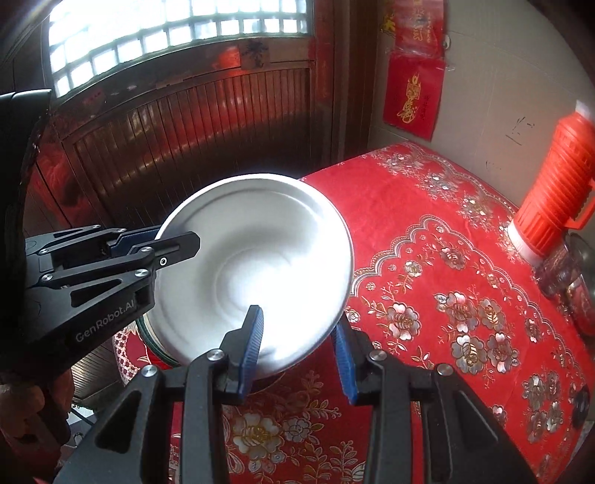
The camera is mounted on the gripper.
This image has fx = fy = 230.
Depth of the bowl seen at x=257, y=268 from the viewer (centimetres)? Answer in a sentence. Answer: The camera sees the bowl seen at x=257, y=268 at a depth of 17 centimeters.
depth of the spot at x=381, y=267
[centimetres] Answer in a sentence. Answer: The spot at x=381, y=267 lies at roughly 28 centimeters from the camera.
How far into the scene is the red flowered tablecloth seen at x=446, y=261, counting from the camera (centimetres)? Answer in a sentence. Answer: The red flowered tablecloth seen at x=446, y=261 has a depth from the camera of 28 centimeters.
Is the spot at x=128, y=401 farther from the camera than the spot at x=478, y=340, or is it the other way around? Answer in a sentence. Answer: Out of the spot at x=128, y=401 and the spot at x=478, y=340, the one further from the camera is the spot at x=478, y=340.
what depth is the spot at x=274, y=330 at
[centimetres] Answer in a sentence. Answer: Along the camera's viewing axis, the spot at x=274, y=330 is 13 centimeters out.
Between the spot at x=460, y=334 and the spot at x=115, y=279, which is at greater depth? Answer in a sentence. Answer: Ranking the spot at x=460, y=334 and the spot at x=115, y=279 by depth, the farther comes out as the spot at x=460, y=334.
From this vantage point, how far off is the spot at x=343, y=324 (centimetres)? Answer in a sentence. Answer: From where the picture was taken, the spot at x=343, y=324 is about 10 centimeters away.
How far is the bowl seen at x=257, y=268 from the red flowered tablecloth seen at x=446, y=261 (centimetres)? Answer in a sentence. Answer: Taking depth into account, the bowl seen at x=257, y=268 and the red flowered tablecloth seen at x=446, y=261 are 28 centimeters apart.
